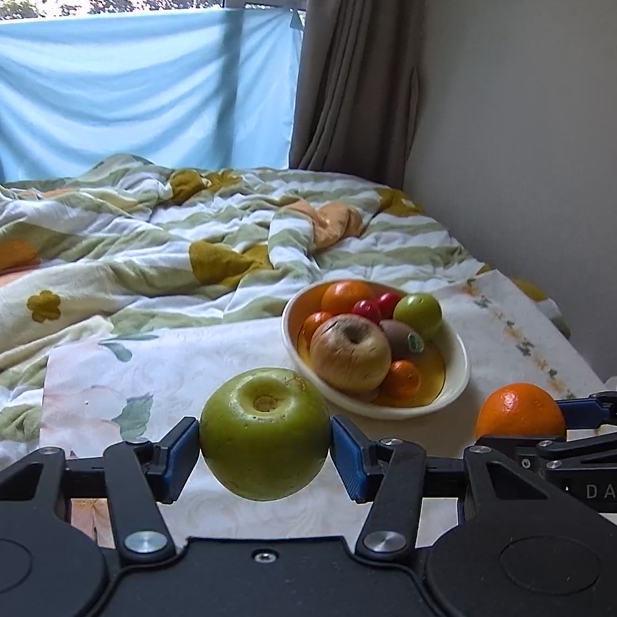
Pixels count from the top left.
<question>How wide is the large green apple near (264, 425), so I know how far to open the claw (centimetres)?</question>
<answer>4.5 centimetres</answer>
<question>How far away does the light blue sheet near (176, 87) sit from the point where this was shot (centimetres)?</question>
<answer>126.2 centimetres</answer>
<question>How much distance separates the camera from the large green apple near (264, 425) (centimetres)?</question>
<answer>12.9 centimetres</answer>
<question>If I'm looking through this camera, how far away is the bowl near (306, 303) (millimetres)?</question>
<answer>434 millimetres</answer>
